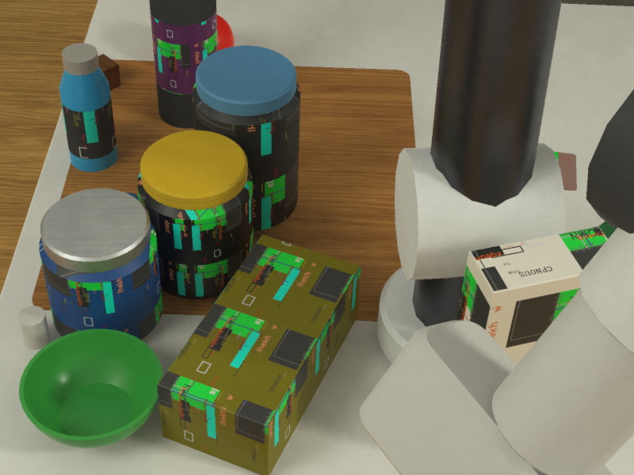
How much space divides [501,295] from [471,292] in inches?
1.32

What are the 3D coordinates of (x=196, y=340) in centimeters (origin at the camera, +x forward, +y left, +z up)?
(76.5, 8.5, -7.3)

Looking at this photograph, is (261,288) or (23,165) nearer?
(261,288)

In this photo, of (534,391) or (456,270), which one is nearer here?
(534,391)

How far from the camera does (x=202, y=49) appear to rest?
38.73 inches

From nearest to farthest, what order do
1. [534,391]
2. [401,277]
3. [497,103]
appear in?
1. [534,391]
2. [497,103]
3. [401,277]

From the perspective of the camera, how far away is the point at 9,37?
2301mm

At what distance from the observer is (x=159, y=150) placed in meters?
0.836

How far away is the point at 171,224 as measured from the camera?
0.815m

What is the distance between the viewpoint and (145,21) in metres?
1.174

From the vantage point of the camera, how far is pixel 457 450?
1.641 feet

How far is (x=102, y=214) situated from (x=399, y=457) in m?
0.359

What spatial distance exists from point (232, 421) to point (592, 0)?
0.820m

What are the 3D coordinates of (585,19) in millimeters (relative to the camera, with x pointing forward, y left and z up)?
(1207, -300, 244)

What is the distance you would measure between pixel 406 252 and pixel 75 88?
1.132 ft

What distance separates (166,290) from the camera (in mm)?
871

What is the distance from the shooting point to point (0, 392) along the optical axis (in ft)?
2.630

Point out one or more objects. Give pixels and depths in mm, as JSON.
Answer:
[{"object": "jar", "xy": [197, 210], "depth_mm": 809}]
